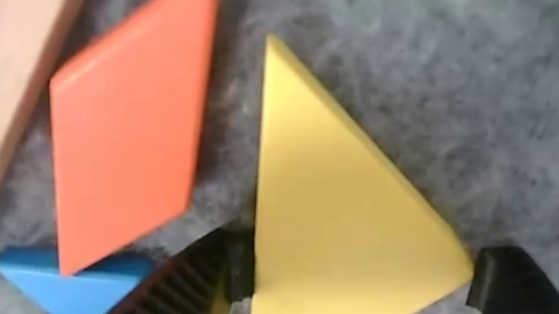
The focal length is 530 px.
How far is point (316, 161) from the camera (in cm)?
10.1
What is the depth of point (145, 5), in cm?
9.6
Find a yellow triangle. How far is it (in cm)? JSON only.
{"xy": [331, 223], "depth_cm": 10.9}
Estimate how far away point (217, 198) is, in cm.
11.6
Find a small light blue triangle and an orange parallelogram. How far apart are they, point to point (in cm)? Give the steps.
Small light blue triangle: pixel (70, 284), depth ≈ 12.0 cm
Orange parallelogram: pixel (135, 122), depth ≈ 9.7 cm
Offset across the image ≈ 4.2 cm
Depth offset = 12.0 − 9.7 = 2.3 cm
Total distance = √(offset across the image² + depth offset²) = √(4.2² + 2.3²) = 4.8 cm
